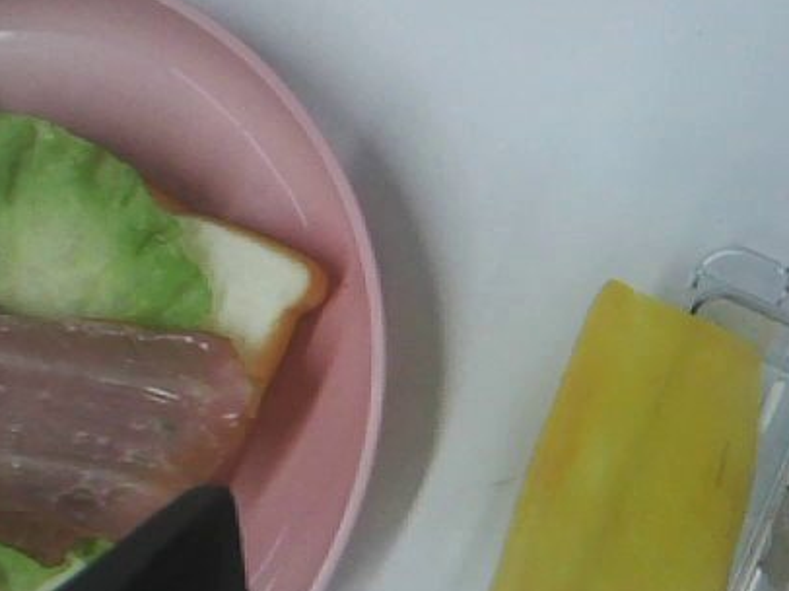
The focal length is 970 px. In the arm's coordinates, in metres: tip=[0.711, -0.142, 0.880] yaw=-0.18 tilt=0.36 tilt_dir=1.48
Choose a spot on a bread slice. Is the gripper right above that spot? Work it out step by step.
Bread slice: pixel (265, 284)
Spot straight below the gripper: (544, 435)
Offset right in the picture ≈ -0.069 m
Offset up in the picture ≈ 0.031 m
Picture right, in the arm's axes = (cos(yaw), sin(yaw)) = (cos(-0.18), sin(-0.18)) = (0.984, -0.179)
Picture up, in the arm's axes = (-sin(yaw), cos(yaw)) = (0.179, 0.984)
Move = offset right · picture right + offset up · picture up = -0.069 · (0.984, -0.179) + 0.031 · (0.179, 0.984) = (-0.062, 0.043) m
Target = tip + move = (0.711, -0.142) + (-0.062, 0.043) = (0.649, -0.099) m
Distance to move = √((-0.062)² + 0.043²) = 0.075 m
Lined up (within 0.02 m)? 0.075 ≥ 0.02, so no
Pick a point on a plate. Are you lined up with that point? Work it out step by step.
Plate: pixel (59, 37)
Spot straight below the gripper: (544, 435)
Offset right in the picture ≈ -0.125 m
Offset up in the picture ≈ 0.094 m
Picture right, in the arm's axes = (cos(yaw), sin(yaw)) = (cos(-0.18), sin(-0.18)) = (0.984, -0.179)
Picture up, in the arm's axes = (-sin(yaw), cos(yaw)) = (0.179, 0.984)
Move = offset right · picture right + offset up · picture up = -0.125 · (0.984, -0.179) + 0.094 · (0.179, 0.984) = (-0.106, 0.115) m
Target = tip + move = (0.711, -0.142) + (-0.106, 0.115) = (0.605, -0.027) m
Distance to move = √((-0.106)² + 0.115²) = 0.156 m
Lined up (within 0.02 m)? 0.156 ≥ 0.02, so no
